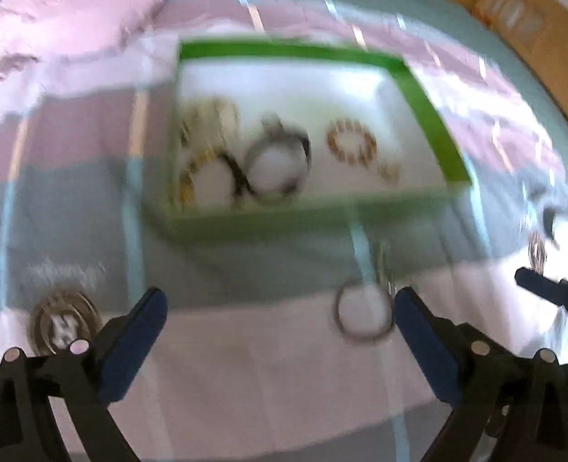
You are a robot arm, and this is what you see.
* **the point at (355,256) or the point at (333,428) farther away:** the point at (355,256)
* **d(the point at (260,40), the point at (333,428)):** 38.7 centimeters
* **which nearer the point at (336,2) or the point at (443,34):** the point at (336,2)
* **camera range to the point at (421,398):** 21.1 centimeters
